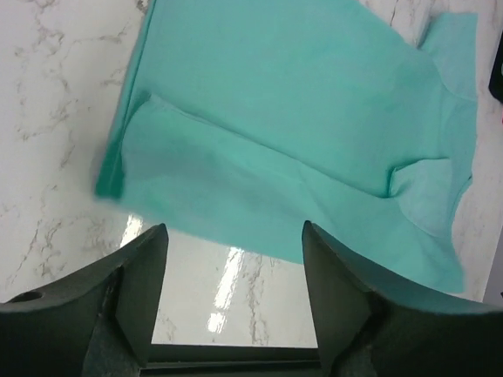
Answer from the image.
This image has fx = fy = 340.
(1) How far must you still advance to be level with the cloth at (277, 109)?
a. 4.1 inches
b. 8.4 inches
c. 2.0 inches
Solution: b
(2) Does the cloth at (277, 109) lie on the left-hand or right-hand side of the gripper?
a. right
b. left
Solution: a
